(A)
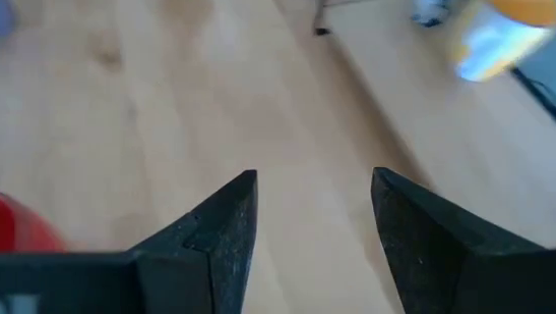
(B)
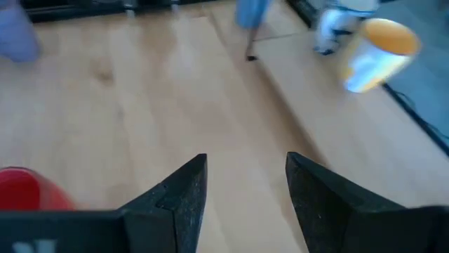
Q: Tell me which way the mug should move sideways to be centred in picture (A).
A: Left.
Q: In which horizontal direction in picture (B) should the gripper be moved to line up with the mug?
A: Right.
